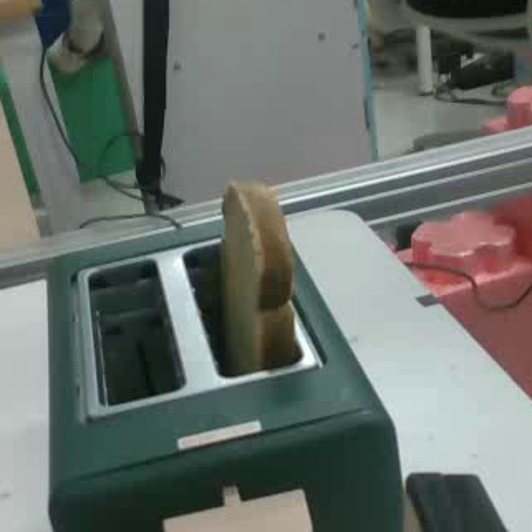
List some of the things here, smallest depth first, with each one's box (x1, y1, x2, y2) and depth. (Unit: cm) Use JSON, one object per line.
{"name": "bread slice", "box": [222, 182, 300, 375], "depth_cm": 39.3}
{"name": "pink plastic block", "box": [411, 210, 515, 277], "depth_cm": 126.6}

